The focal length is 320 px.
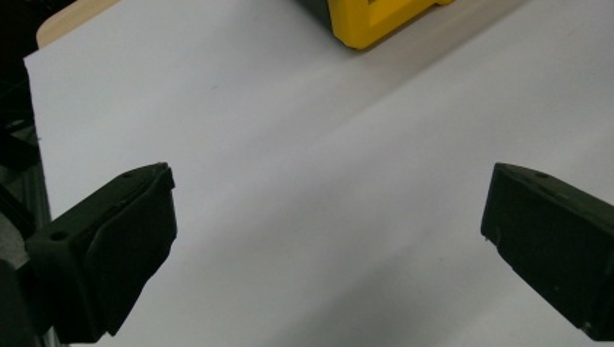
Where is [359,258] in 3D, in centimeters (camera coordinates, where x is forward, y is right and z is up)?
(15.8, 2.6, -4.2)

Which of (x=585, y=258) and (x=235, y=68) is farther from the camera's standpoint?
(x=235, y=68)

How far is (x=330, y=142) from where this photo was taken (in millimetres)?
190

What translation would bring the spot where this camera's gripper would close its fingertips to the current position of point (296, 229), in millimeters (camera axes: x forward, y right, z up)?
(60, -16, -28)

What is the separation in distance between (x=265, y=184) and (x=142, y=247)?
11.3 centimetres

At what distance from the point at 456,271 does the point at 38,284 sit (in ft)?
0.495

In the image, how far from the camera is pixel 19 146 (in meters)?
1.118

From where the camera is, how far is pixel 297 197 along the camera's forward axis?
17.9 centimetres

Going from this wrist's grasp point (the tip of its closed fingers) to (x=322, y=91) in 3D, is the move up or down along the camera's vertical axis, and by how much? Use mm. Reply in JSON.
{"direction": "up", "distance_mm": 56}

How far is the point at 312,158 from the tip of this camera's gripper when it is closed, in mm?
77

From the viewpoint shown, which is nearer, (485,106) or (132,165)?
(485,106)

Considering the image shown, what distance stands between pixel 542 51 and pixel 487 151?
0.077m

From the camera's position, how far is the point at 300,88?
0.212m

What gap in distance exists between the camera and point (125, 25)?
0.958 feet

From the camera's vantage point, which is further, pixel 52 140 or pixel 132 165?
pixel 52 140

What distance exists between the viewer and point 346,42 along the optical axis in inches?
7.76

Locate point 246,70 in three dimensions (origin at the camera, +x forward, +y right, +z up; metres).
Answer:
(0.231, -0.044, 0.076)

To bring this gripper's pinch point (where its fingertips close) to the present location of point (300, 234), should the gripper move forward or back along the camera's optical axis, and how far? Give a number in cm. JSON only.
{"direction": "forward", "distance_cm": 5.8}

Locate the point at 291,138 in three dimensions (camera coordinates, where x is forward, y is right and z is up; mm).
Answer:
(197, -10, 22)

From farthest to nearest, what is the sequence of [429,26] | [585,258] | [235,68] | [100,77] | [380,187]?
[100,77] > [235,68] > [429,26] > [380,187] > [585,258]

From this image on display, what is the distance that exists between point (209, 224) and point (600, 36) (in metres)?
0.252

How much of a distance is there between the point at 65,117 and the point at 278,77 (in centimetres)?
17.9

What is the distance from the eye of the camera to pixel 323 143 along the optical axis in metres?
0.190

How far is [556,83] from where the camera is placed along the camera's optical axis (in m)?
0.175

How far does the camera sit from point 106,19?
0.304 m

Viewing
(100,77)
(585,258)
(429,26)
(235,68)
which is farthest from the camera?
(100,77)

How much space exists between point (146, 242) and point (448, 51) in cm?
20.2
